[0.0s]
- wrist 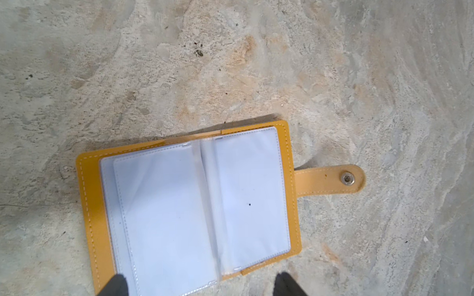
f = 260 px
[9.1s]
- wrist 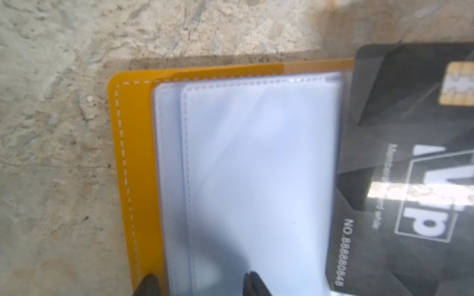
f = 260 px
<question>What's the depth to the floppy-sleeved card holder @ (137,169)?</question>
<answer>About 82 mm</answer>
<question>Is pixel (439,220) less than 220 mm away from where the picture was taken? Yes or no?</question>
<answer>Yes</answer>
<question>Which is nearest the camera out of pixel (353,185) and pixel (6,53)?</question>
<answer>Pixel (6,53)</answer>
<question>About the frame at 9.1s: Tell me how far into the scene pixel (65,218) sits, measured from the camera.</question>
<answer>About 80 mm</answer>
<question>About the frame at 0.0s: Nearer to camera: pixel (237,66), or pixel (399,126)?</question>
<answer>Pixel (237,66)</answer>
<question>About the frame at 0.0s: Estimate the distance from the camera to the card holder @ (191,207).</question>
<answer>About 181 mm</answer>
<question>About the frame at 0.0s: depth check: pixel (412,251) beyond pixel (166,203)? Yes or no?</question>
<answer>Yes</answer>
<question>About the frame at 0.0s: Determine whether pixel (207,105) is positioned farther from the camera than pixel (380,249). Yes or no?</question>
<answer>No</answer>
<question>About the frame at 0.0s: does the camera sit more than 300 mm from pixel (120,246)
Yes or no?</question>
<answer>No</answer>
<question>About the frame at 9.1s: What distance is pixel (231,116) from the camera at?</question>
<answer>About 84 mm</answer>
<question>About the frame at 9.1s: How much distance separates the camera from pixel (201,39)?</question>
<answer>About 81 mm</answer>
